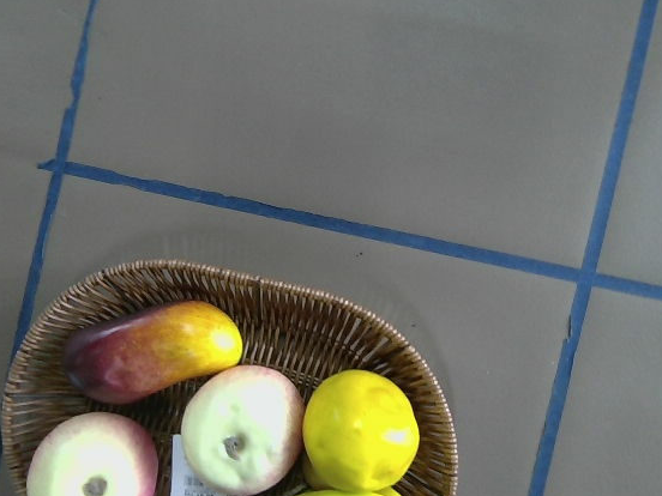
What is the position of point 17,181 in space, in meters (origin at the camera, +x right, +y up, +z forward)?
(-0.243, 0.052, 0.433)

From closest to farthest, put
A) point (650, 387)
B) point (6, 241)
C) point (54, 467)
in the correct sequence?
point (54, 467) → point (650, 387) → point (6, 241)

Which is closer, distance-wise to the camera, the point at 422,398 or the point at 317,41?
the point at 422,398

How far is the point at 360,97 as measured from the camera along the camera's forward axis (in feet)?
1.332

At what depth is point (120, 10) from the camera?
1.402 feet

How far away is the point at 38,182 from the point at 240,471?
0.271 m

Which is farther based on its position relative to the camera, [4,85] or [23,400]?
[4,85]

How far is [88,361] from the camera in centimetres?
35.8

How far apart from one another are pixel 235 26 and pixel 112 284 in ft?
0.686

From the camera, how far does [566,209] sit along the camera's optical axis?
0.388 metres

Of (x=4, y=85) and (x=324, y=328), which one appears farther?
(x=4, y=85)

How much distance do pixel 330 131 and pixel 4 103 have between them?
0.844 ft

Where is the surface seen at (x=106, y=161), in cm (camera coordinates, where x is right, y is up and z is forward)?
(-17.1, 6.6, 42.5)

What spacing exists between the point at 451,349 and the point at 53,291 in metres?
0.304

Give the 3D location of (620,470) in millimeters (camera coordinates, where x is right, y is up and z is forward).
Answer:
(202, -155, 381)

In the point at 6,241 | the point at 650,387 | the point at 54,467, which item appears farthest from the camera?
the point at 6,241

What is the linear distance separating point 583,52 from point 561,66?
0.018 m

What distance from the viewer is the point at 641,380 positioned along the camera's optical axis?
0.381 m

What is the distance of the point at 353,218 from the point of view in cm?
40.4

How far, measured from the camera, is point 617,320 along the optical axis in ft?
1.258

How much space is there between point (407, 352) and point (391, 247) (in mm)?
83

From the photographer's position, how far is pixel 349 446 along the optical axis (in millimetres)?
321

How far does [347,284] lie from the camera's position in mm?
403
